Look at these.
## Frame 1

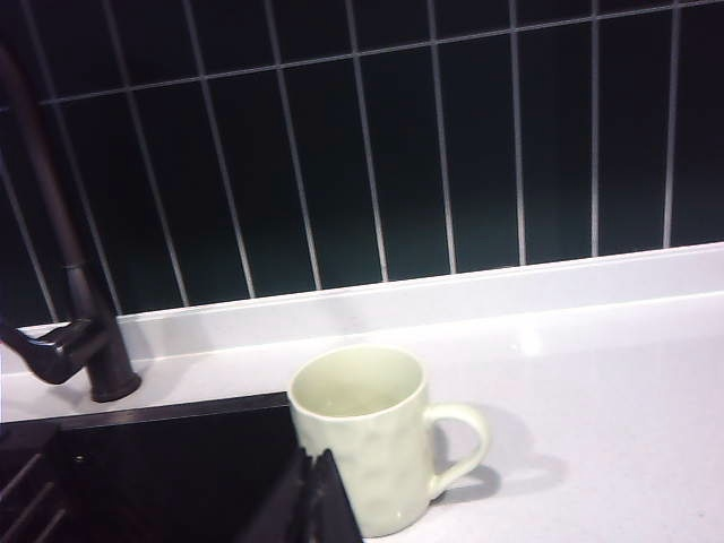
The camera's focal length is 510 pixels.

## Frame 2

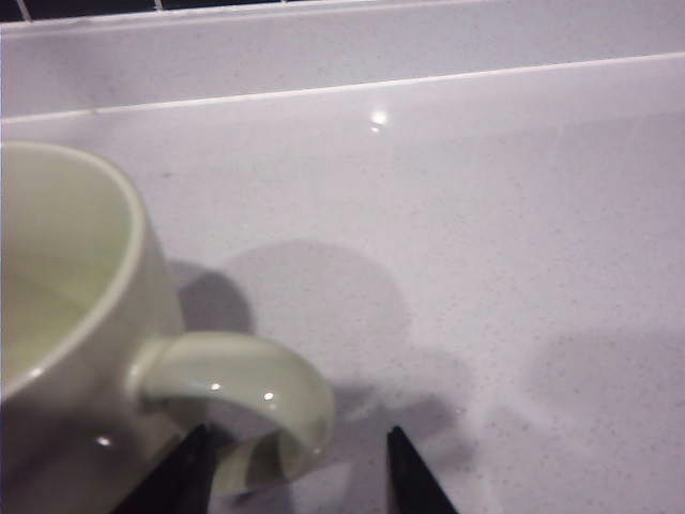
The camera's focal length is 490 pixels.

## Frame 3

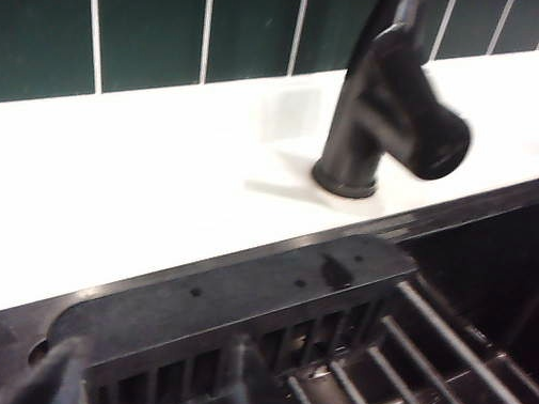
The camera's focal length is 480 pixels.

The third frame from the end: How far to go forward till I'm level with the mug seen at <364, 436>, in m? Around 0.137m to go.
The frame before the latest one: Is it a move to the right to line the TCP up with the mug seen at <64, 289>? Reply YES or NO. NO.
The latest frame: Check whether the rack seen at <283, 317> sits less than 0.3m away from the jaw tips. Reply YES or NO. YES.
